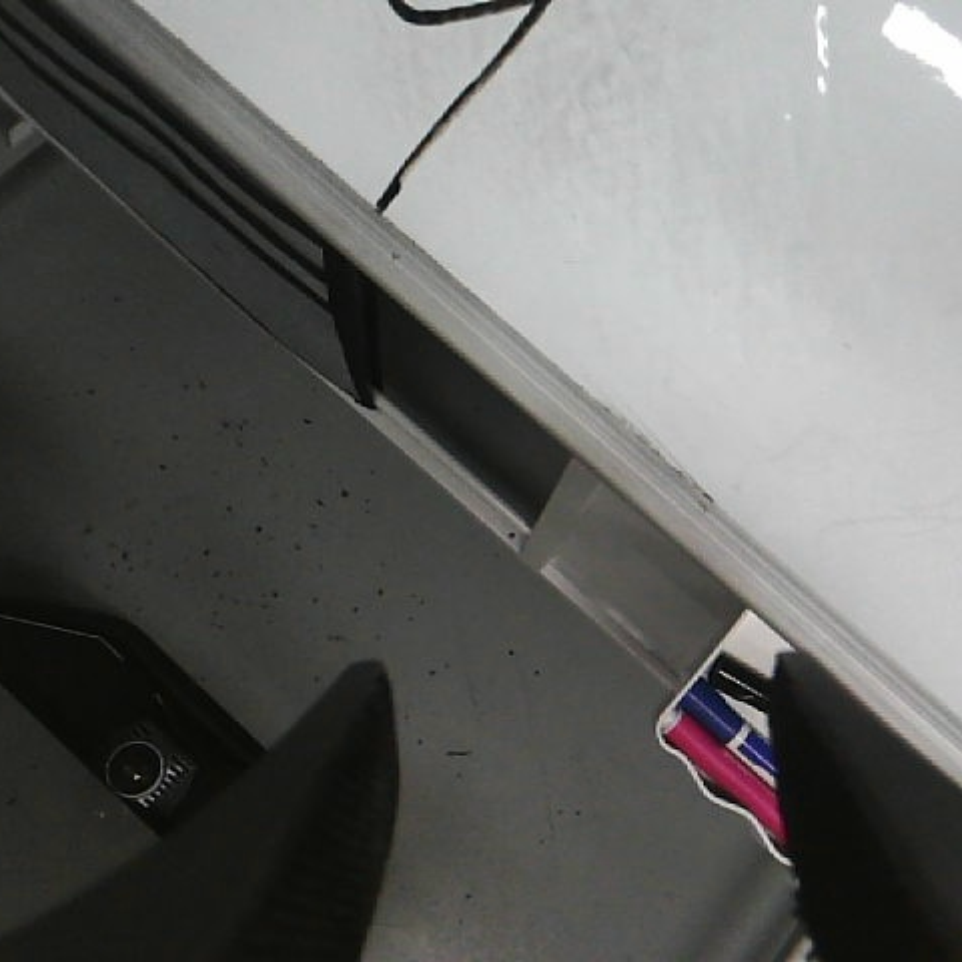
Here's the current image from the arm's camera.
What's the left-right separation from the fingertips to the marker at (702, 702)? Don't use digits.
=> right six centimetres
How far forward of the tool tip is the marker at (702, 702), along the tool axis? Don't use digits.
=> twenty-nine centimetres
